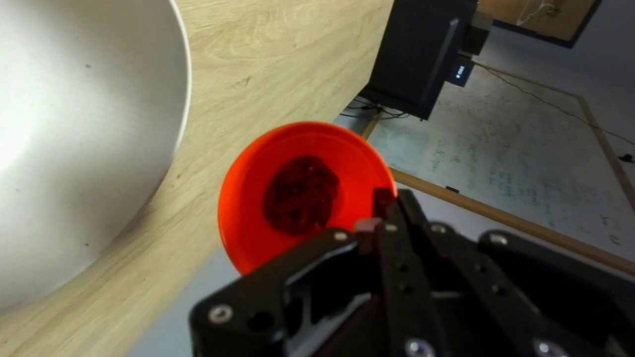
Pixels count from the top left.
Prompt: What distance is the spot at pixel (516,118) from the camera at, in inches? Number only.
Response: 69.8

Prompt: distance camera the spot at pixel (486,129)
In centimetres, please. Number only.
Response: 164.6

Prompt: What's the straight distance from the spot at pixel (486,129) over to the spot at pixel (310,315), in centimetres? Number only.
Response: 173.2

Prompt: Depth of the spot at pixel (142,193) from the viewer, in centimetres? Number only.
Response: 19.8

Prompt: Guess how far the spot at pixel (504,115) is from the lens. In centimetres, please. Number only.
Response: 177.6

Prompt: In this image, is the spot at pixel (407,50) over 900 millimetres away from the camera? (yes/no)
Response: Yes

